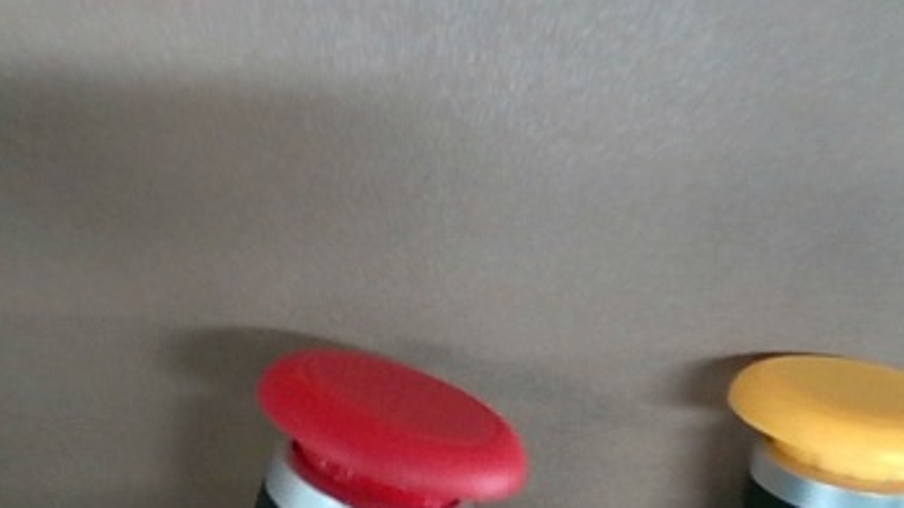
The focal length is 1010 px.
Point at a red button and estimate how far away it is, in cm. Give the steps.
Position in the image: (389, 439)
Endpoints: (260, 390), (518, 489)
Span in pixels = √((518 - 260)² + (489 - 390)²) = 276 px
True span ≈ 3.6 cm
Depth = focal length · true span / span in pixels = 1010 · 3.6 / 276 = 13.2 cm
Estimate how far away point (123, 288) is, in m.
0.155
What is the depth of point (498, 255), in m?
0.161
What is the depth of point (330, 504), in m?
0.124
